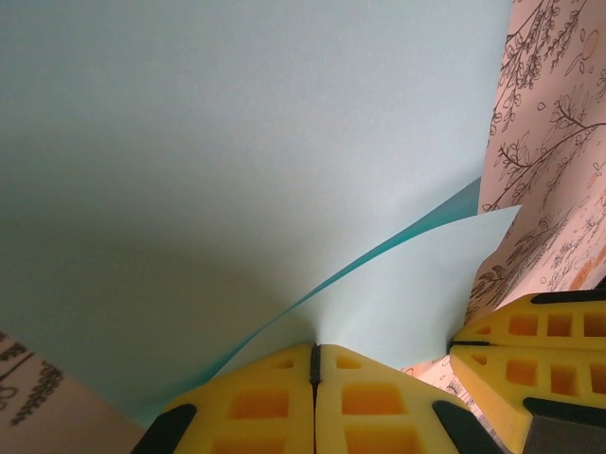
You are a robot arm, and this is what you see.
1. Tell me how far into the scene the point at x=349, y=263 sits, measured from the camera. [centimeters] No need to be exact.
9
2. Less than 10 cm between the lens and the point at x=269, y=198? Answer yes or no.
yes
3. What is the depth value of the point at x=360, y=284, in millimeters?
94
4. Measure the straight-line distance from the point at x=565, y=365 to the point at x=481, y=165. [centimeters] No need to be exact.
7
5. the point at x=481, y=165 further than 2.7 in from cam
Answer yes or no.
yes
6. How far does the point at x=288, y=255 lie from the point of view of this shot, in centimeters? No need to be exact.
7
